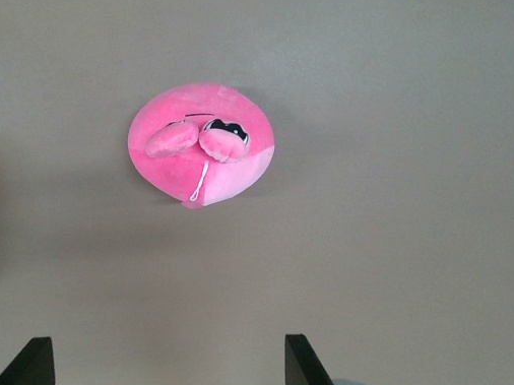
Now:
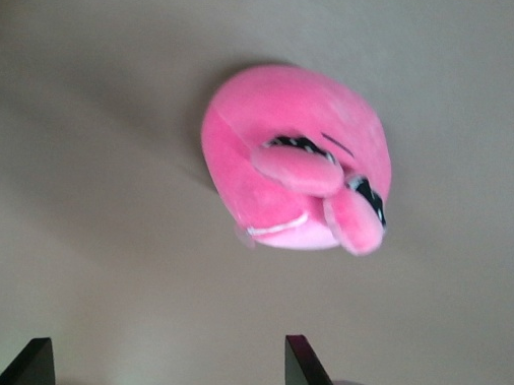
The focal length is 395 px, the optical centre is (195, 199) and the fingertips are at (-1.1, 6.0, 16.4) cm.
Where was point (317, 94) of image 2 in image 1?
[172, 98]
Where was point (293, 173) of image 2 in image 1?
[160, 140]
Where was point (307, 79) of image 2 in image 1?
[164, 95]
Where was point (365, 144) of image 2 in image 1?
[219, 104]
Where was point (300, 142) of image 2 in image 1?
[167, 126]
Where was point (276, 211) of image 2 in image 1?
[191, 174]
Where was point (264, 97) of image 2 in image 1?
[144, 119]
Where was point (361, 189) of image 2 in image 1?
[214, 125]
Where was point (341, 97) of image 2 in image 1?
[189, 90]
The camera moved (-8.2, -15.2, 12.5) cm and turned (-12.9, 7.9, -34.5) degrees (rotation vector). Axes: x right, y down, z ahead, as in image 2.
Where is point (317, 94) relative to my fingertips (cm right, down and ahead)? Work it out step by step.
In image 1: (172, 98)
Lens distortion: small
Without the rotation = (172, 98) rotated by (12.9, -7.9, 34.5) degrees = (211, -11)
Disparity in x = 211 − 317 = -106 px
Pixels from centre = 211 − 195 = 16 px
Depth = (focal length × move right − pixels from centre × move ahead) ÷ disparity = (395 × (-8.2) − 16 × 12.5) ÷ (-106) = (-3239 − 200) ÷ (-106) = -3439 ÷ (-106) = 32.4 cm
Right of the camera = (x − centre x) × depth ÷ focal length = (317 − 195) × 32.4 ÷ 395 = 10.0 cm
Down from the camera = (y − centre y) × depth ÷ focal length = (94 − 199) × 32.4 ÷ 395 = -8.6 cm
Offset = (right, down, depth) − fingertips = (10.0, -8.6, 32.4) − (-1.1, 6.0, 16.4) = (11.1, -14.6, 16.0) cm
Would the fingertips close on that exact spot? no
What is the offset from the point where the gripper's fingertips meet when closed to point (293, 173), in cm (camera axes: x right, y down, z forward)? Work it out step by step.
In image 1: (160, 140)
Lens distortion: small
Without the rotation = (160, 140) rotated by (12.9, -7.9, 34.5) degrees = (174, 21)
Disparity in y = 21 − 173 = -152 px
Pixels from centre = 21 − 199 = -178 px
Depth = (focal length × move down − pixels from centre × move ahead) ÷ disparity = (395 × (-15.2) − (-178) × 12.5) ÷ (-152) = (-6004 − (-2225)) ÷ (-152) = -3779 ÷ (-152) = 24.9 cm
Right of the camera = (x − centre x) × depth ÷ focal length = (293 − 195) × 24.9 ÷ 395 = 6.2 cm
Down from the camera = (y − centre y) × depth ÷ focal length = (173 − 199) × 24.9 ÷ 395 = -1.6 cm
Offset = (right, down, depth) − fingertips = (6.2, -1.6, 24.9) − (-1.1, 6.0, 16.4) = (7.3, -7.6, 8.5) cm
Would the fingertips close on that exact spot? no
